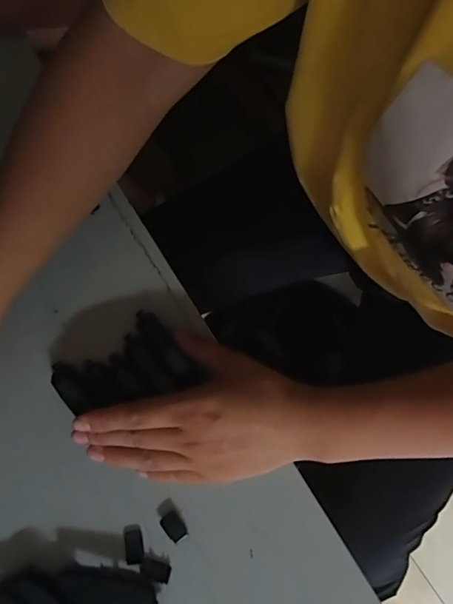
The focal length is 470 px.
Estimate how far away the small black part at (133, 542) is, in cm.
33.4
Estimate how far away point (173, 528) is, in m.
0.333
